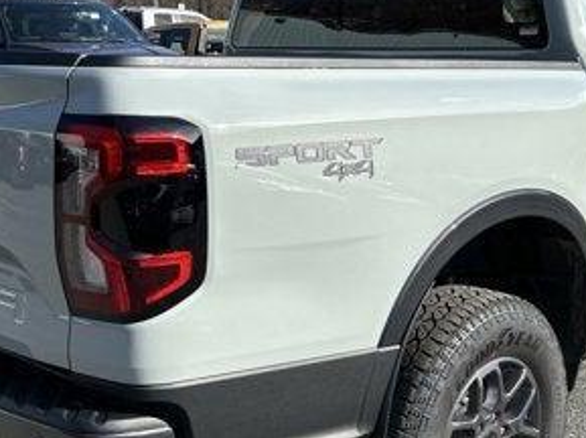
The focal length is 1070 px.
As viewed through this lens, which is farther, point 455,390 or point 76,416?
point 455,390

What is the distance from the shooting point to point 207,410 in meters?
2.44

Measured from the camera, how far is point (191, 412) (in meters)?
2.42

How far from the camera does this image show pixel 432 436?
9.36 ft

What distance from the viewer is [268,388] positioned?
2.52m

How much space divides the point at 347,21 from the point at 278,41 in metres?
0.38

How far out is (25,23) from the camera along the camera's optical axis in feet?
40.0

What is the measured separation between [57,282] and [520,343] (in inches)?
55.6

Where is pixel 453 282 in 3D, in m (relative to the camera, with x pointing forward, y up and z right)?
(3.40, -0.20, 0.51)

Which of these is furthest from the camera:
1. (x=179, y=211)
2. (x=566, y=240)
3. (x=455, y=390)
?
(x=566, y=240)

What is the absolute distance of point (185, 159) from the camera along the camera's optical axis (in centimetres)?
231

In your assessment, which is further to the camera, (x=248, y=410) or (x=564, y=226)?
(x=564, y=226)

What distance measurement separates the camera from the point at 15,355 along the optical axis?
8.57ft

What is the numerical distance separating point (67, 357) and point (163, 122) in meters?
0.58

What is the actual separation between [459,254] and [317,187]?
0.89 m

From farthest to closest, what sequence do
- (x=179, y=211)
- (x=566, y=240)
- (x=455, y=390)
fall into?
(x=566, y=240) → (x=455, y=390) → (x=179, y=211)

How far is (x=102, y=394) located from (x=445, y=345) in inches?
37.4

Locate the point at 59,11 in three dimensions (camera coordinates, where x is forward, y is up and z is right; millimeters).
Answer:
(12556, 2397, -2689)

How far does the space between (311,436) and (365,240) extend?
504 millimetres

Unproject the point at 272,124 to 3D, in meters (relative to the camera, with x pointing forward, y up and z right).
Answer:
(2.44, 0.21, -0.05)

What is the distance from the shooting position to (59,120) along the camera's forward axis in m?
2.33

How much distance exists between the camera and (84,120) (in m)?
2.29

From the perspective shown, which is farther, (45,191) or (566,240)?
(566,240)
